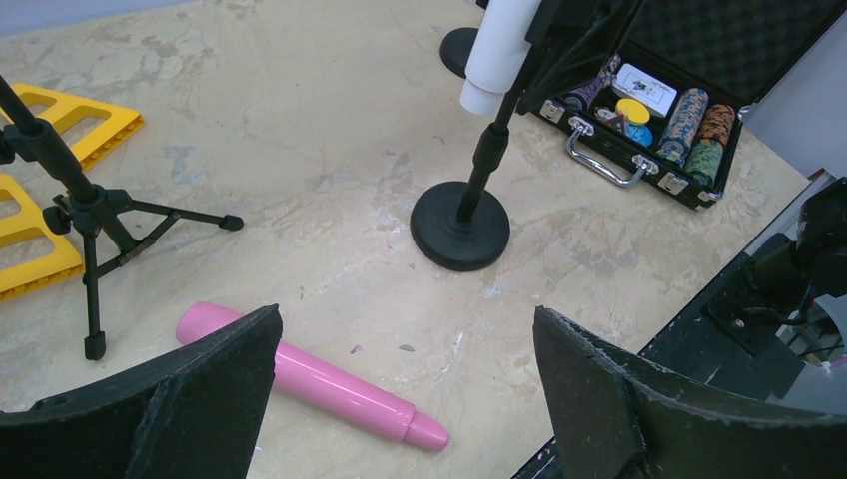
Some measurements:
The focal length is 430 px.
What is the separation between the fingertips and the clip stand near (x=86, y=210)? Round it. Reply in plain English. From the fingertips, the distance to the clip stand near (x=86, y=210) comes to 30 centimetres.
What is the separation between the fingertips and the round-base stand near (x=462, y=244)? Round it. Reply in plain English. From the fingertips, the distance to the round-base stand near (x=462, y=244) comes to 31 centimetres.
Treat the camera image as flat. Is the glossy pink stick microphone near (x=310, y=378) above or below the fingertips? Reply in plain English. In the camera image, the glossy pink stick microphone near (x=310, y=378) is below the fingertips.
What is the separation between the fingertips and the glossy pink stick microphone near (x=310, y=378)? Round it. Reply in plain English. From the fingertips, the distance to the glossy pink stick microphone near (x=310, y=378) comes to 23 centimetres.
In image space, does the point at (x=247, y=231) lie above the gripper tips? Yes.
